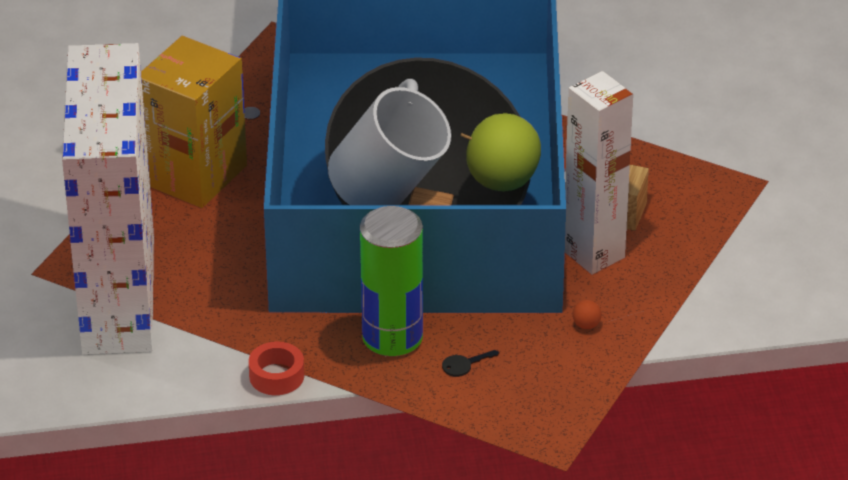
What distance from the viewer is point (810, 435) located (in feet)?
11.981

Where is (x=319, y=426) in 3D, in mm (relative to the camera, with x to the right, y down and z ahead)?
(-125, 224, 3666)

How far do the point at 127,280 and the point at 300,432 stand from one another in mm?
1071

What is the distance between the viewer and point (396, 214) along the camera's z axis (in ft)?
8.529

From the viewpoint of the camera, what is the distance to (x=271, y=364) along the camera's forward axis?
2.654 meters

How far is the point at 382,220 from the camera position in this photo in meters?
2.594

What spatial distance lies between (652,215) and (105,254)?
52.7 centimetres

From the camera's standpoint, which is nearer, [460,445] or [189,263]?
[189,263]

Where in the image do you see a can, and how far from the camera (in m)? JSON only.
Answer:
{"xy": [391, 281], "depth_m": 2.599}

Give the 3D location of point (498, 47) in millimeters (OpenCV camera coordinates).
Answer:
(73, -188, 2982)

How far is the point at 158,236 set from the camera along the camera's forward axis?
2785 mm

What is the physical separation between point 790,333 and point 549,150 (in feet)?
1.063

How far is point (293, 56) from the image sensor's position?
2985 millimetres

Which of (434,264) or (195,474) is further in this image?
(195,474)

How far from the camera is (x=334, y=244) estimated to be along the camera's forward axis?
2.653 metres

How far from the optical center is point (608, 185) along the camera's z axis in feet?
8.812

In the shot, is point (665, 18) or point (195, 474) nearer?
point (665, 18)

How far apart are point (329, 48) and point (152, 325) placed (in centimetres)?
42.1
